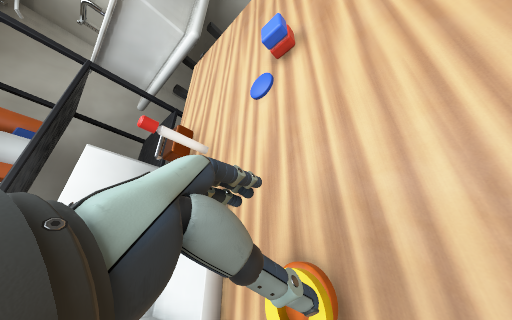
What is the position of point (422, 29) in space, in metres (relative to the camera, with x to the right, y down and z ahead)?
(0.196, -0.153, 0.222)

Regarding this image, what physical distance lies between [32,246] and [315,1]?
52.8 cm

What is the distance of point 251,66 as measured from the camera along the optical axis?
491 millimetres

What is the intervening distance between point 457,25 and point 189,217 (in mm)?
314

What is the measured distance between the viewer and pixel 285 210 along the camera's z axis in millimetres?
263

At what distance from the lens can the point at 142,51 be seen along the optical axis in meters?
1.255

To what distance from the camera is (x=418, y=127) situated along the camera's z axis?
0.190 m

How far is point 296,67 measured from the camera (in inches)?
14.18

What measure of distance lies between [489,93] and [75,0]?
2.829 m

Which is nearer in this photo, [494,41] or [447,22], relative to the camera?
[494,41]

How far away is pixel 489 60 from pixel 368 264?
0.216m

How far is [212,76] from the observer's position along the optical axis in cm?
67.4

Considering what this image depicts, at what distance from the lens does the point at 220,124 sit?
49.5cm

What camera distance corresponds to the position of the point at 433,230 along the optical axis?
0.514 feet

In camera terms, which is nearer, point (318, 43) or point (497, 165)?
point (497, 165)

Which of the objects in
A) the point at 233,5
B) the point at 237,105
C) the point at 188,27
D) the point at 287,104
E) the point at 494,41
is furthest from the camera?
the point at 233,5

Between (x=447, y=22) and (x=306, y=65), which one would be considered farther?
(x=306, y=65)

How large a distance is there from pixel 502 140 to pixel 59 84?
8.845ft

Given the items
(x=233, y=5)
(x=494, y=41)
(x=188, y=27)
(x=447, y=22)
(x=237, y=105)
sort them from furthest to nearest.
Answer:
1. (x=233, y=5)
2. (x=188, y=27)
3. (x=237, y=105)
4. (x=447, y=22)
5. (x=494, y=41)

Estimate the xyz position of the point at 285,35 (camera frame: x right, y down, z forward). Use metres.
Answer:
(0.058, -0.243, 0.368)

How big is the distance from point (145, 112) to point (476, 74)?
268.7 cm

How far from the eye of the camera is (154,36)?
117.3cm

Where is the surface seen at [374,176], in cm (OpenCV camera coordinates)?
(12.6, 1.8, 20.1)
